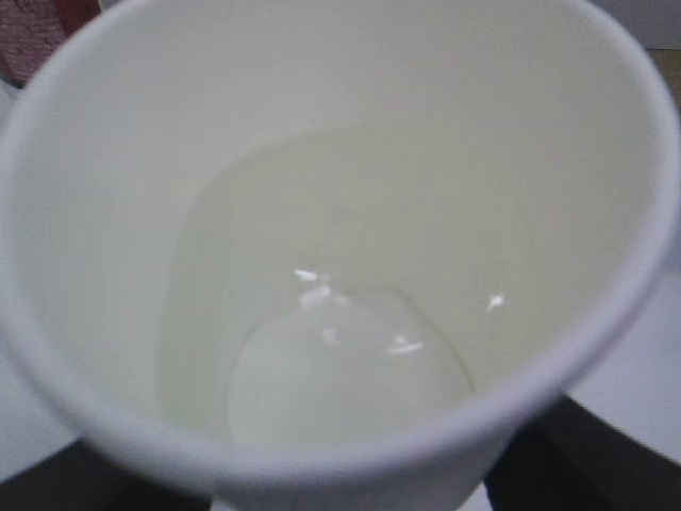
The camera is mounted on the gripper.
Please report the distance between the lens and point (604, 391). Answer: 10.2 inches
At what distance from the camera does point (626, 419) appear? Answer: 9.7 inches
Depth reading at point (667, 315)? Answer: 11.2 inches
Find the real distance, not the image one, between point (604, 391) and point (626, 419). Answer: 0.6 inches
